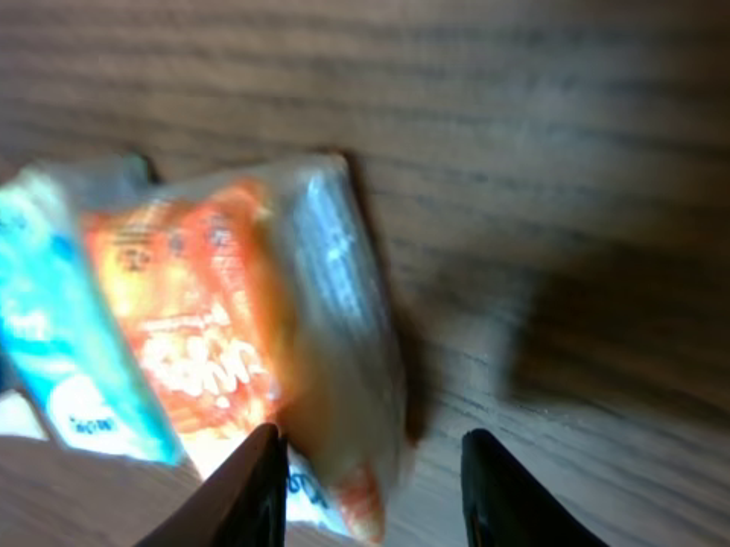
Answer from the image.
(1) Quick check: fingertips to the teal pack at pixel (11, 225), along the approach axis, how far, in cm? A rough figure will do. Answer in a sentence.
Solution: Looking down the gripper's axis, the fingertips are behind the teal pack at pixel (11, 225) by 3 cm.
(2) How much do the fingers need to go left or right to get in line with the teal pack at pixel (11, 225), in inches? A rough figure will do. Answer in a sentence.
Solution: To line the gripper up with the teal pack at pixel (11, 225), it needs to move 3 in to the left.
